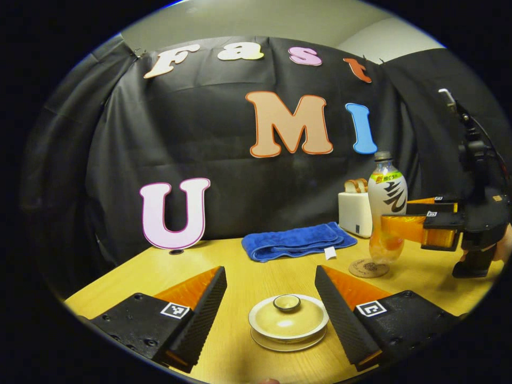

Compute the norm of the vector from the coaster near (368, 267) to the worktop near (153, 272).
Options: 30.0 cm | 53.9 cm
53.9 cm
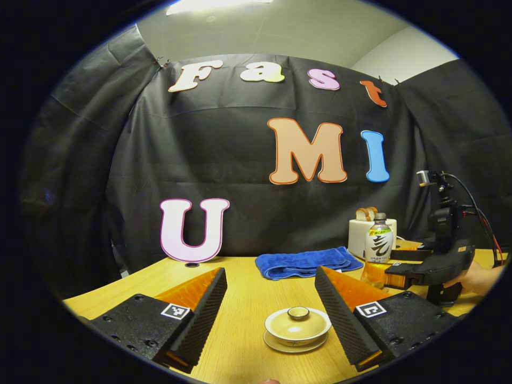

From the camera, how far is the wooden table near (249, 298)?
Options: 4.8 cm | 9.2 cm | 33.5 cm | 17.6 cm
33.5 cm
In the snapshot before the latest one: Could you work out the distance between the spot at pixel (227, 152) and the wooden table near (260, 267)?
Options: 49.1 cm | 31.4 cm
49.1 cm
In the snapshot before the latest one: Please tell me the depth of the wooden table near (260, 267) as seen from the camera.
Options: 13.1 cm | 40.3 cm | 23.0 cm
40.3 cm
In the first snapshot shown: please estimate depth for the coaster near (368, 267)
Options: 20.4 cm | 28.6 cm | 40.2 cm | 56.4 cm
28.6 cm
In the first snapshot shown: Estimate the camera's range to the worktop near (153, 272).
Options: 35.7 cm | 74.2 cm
35.7 cm
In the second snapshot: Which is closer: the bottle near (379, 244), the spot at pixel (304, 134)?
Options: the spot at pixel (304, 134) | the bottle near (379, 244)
the bottle near (379, 244)
